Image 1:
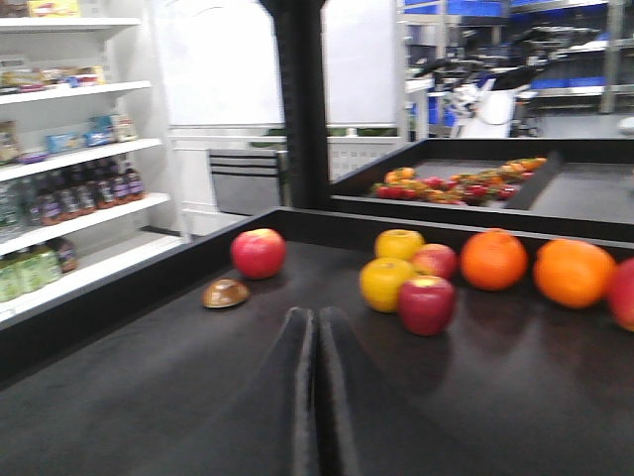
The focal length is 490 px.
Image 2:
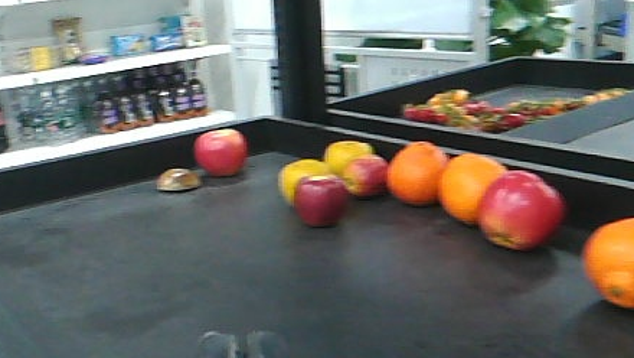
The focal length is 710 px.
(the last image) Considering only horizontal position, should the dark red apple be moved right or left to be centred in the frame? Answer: Right
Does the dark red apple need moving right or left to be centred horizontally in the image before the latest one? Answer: Left
